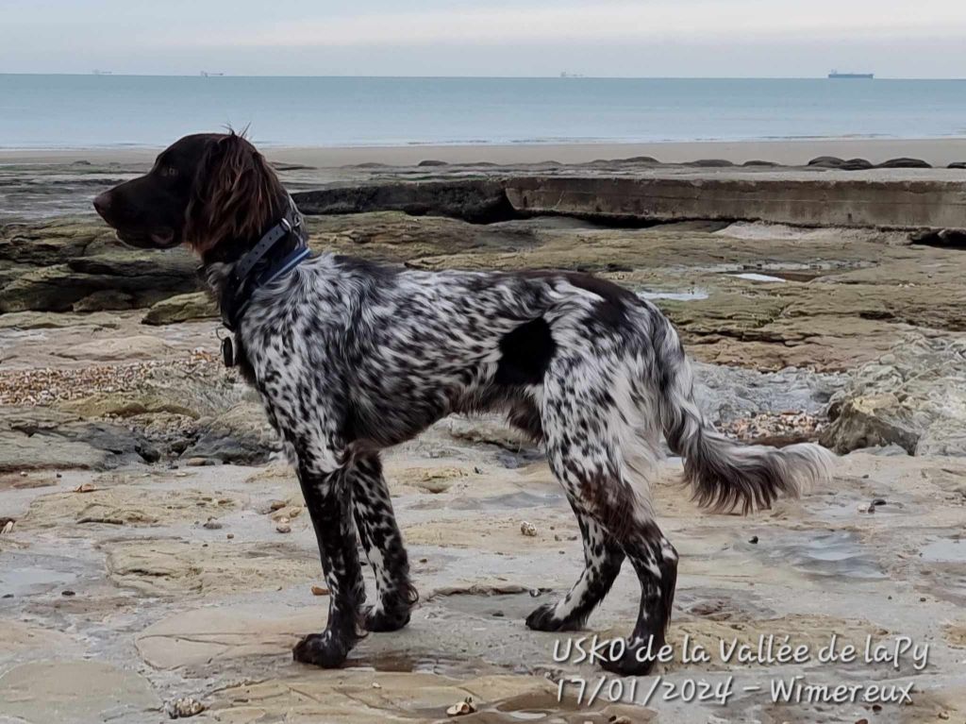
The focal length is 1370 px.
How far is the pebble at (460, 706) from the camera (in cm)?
406.2
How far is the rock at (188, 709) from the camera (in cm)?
413.7
